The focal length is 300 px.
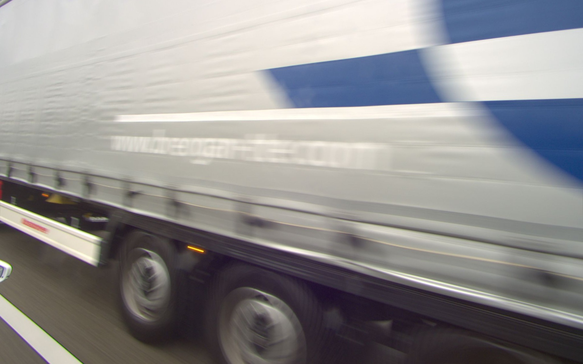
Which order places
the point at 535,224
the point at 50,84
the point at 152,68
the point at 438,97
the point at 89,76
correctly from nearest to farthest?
the point at 535,224 < the point at 438,97 < the point at 152,68 < the point at 89,76 < the point at 50,84

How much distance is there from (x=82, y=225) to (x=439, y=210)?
294cm

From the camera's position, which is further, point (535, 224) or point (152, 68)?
point (152, 68)

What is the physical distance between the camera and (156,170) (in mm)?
2457

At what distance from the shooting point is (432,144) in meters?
1.38

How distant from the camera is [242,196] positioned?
1969 millimetres

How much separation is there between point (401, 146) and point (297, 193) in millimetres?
611

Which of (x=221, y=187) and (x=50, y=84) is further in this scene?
(x=50, y=84)

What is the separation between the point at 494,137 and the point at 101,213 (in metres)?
2.87

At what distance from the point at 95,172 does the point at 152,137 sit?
907 mm

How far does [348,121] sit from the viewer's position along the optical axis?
1.67 m

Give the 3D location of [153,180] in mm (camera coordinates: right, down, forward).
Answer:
(-1138, -76, 2440)

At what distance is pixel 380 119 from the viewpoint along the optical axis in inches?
59.9

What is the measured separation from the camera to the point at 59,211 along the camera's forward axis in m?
3.28

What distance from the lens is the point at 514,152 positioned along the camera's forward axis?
3.81ft

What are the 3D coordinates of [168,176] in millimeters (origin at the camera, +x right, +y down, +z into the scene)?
(-999, -108, 2403)

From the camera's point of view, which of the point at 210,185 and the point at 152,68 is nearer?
the point at 210,185

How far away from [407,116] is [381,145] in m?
0.19

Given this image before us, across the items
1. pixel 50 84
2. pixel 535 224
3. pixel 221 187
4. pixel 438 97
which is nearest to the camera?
pixel 535 224

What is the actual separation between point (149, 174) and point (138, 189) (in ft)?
0.52

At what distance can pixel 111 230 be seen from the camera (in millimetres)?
7103

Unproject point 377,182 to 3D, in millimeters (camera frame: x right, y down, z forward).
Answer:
(448, -38, 1582)

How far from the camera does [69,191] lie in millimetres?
3123
